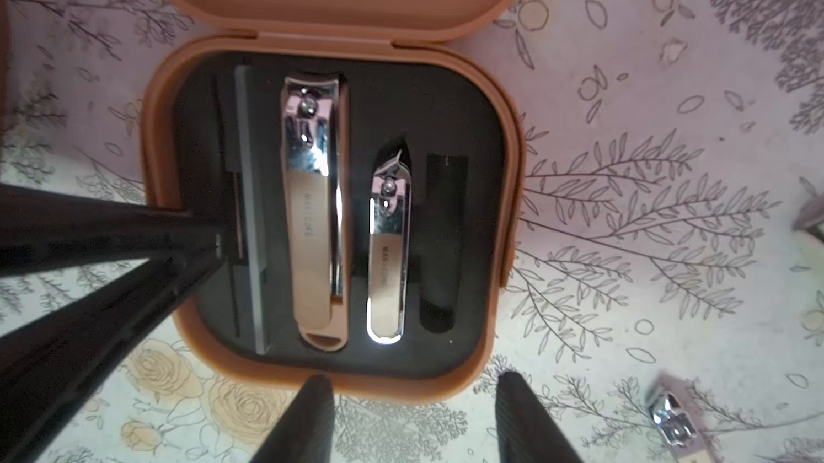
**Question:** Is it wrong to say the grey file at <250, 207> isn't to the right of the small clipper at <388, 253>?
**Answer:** no

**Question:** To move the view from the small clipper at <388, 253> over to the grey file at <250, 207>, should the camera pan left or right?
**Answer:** left

